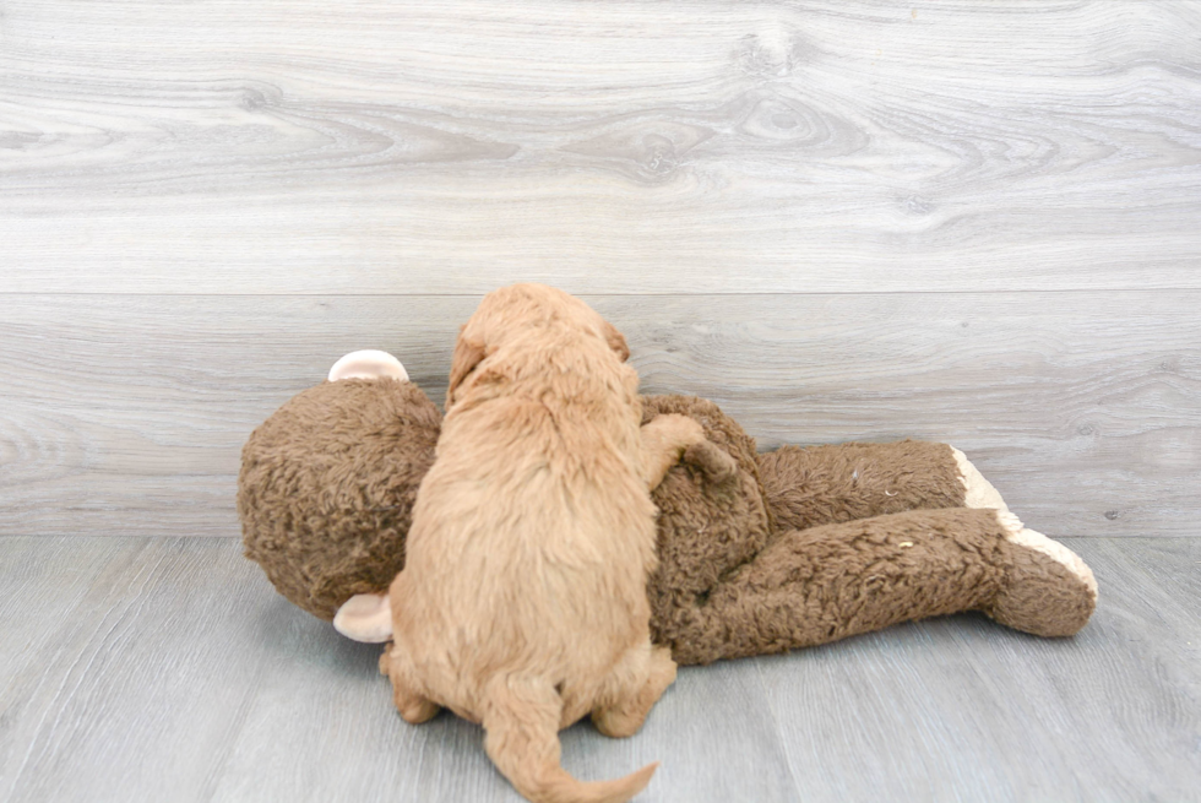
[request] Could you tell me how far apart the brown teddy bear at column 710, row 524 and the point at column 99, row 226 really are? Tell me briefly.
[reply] Estimated: 49.3 cm.
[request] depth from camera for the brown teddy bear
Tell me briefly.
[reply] Depth: 73.9 cm.
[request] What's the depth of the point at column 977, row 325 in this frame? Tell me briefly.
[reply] Close to 84.6 cm.
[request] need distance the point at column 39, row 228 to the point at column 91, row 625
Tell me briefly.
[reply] Estimated: 29.2 cm.
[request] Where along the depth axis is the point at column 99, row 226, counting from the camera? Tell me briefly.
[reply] Somewhere near 80.7 cm.
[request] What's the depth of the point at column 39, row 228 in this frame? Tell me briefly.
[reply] Roughly 80.7 cm from the viewpoint.
